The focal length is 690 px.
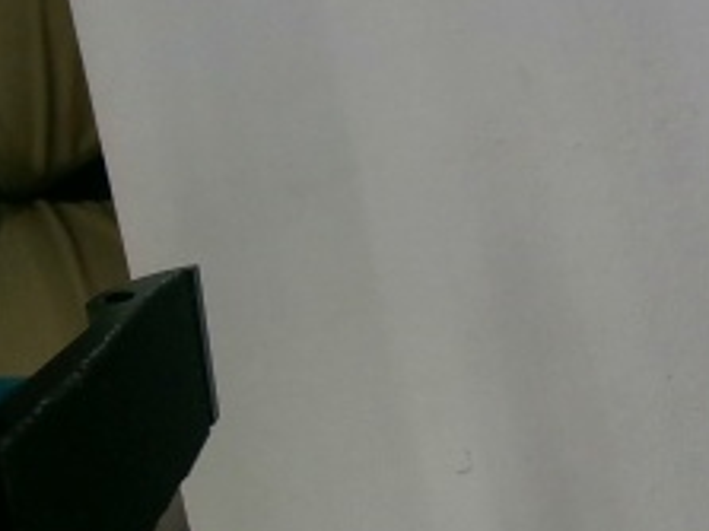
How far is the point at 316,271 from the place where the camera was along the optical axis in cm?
25.3

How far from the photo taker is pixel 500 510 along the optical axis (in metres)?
0.23

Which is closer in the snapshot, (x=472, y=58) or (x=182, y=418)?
(x=182, y=418)

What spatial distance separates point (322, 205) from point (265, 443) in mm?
87

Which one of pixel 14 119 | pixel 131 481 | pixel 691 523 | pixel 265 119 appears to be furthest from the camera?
pixel 14 119

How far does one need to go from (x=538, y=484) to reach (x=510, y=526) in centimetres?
1.7

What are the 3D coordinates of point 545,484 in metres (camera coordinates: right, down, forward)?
(0.066, 0.076, 0.232)

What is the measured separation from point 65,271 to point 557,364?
30.0 centimetres

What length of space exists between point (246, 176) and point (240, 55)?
0.150 ft

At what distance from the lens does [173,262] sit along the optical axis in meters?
0.26

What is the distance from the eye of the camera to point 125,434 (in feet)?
0.27

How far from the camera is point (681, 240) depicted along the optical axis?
0.748 feet

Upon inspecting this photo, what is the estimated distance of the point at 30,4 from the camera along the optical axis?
42.6cm

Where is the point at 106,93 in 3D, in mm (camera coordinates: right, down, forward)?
(-92, -65, 273)

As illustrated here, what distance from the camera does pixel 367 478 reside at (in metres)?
0.24

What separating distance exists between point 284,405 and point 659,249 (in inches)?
5.64

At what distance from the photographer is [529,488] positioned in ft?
0.77

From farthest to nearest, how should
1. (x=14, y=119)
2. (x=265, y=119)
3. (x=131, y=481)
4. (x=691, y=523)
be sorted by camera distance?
(x=14, y=119)
(x=265, y=119)
(x=691, y=523)
(x=131, y=481)

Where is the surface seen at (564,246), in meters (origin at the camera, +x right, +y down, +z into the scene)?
(0.074, -0.007, 0.236)

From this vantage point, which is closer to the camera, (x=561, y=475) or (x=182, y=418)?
(x=182, y=418)

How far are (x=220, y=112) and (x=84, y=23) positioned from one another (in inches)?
2.57

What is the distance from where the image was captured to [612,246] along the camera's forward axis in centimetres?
23.3
